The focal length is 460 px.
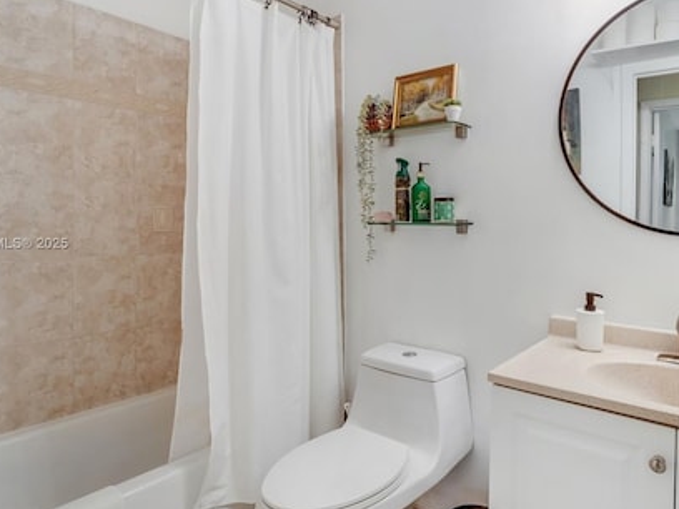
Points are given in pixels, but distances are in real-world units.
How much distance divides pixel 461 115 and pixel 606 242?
0.70m

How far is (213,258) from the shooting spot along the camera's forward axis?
1647 millimetres

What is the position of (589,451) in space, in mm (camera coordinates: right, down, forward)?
(580, 454, 1010)

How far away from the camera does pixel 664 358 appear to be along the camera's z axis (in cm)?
122

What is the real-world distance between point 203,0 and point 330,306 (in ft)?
4.15

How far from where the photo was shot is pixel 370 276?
81.5 inches

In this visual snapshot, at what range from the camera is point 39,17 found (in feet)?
6.62

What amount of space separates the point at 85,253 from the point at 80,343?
40 cm

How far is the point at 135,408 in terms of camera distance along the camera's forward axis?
2303 mm

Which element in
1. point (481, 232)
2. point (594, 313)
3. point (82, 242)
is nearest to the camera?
point (594, 313)

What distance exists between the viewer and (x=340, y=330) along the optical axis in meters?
2.13

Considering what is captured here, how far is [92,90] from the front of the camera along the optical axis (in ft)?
7.14

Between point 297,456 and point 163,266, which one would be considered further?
point 163,266

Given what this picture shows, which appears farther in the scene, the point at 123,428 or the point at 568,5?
the point at 123,428

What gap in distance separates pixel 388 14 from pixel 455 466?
188 cm

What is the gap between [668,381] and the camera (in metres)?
1.17

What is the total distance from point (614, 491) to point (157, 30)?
2.64 meters

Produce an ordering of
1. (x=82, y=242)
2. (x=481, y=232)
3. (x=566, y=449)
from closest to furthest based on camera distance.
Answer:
(x=566, y=449), (x=481, y=232), (x=82, y=242)

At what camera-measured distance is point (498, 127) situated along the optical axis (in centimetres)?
161

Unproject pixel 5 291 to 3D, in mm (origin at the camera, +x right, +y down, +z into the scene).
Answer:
(-1316, 145, 1990)

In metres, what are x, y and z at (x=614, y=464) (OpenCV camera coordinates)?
(0.62, 0.47, 0.97)

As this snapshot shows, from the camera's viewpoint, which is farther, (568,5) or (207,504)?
(207,504)

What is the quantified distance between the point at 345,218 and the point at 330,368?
0.69 m
